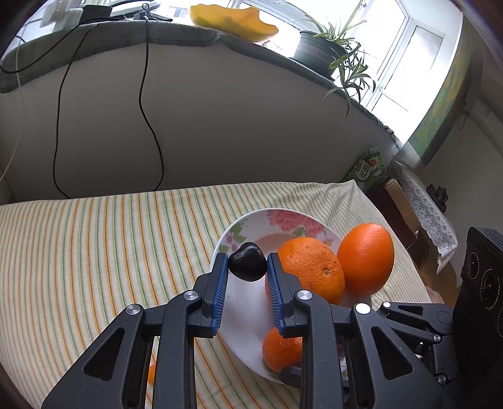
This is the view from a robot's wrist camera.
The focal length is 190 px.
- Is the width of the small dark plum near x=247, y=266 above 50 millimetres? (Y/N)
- N.
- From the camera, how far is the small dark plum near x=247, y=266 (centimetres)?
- It's about 11.5 centimetres away.
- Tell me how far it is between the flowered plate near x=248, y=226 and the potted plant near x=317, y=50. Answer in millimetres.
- Close to 484 millimetres.
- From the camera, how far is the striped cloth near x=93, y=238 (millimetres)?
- Roughly 138 millimetres from the viewpoint.
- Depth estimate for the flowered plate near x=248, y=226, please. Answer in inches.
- Somewhere near 7.2 inches.
